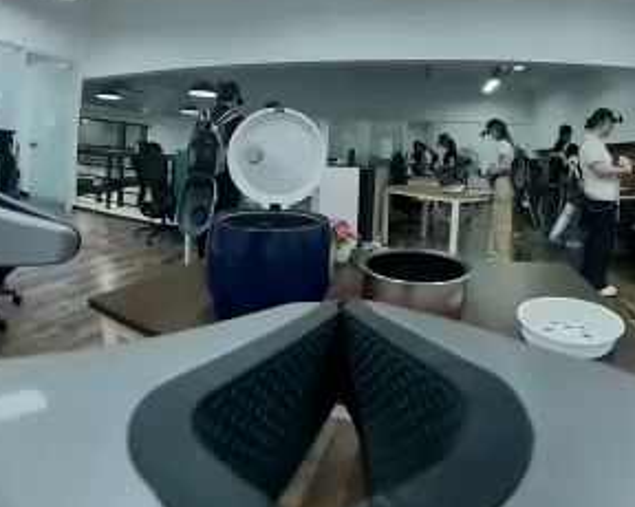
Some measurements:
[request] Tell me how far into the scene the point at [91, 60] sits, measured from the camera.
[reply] Approx. 409.1 centimeters.
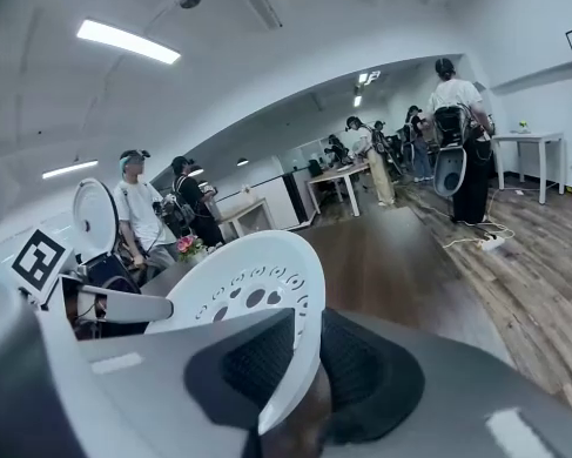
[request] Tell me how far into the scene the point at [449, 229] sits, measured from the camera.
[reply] Approx. 132.1 centimeters.
